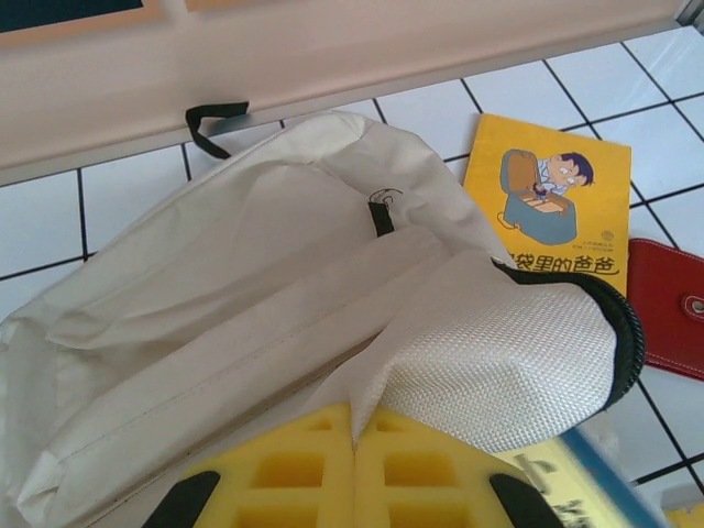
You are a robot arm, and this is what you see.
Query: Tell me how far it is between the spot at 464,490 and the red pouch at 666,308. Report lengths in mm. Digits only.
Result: 366
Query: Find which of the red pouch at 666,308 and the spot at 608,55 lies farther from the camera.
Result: spot at 608,55
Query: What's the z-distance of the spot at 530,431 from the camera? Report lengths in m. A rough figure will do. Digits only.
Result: 0.09
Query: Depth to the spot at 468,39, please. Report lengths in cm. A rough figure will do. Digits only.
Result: 47
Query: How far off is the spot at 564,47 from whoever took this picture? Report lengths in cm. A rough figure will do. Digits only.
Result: 49
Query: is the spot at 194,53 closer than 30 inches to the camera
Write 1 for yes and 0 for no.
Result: 1
